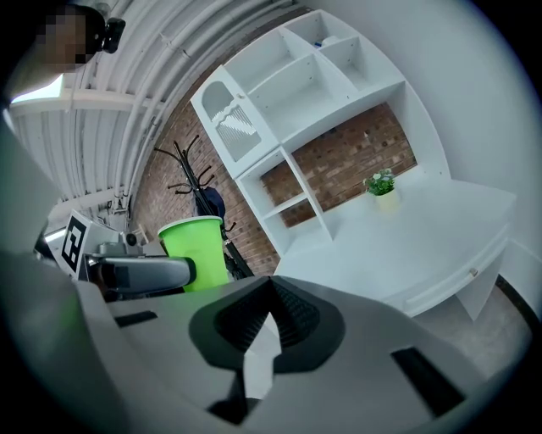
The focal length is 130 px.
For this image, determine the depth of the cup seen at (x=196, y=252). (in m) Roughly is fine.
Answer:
It's 0.11 meters away.
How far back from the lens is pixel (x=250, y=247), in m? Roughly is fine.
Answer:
1.15 meters.
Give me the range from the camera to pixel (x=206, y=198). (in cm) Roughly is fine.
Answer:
Looks like 72 centimeters.
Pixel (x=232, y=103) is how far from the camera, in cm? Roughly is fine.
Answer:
Maybe 51 centimeters.
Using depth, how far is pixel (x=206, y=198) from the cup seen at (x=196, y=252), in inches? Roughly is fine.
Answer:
approx 28 inches
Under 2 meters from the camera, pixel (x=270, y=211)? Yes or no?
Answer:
yes
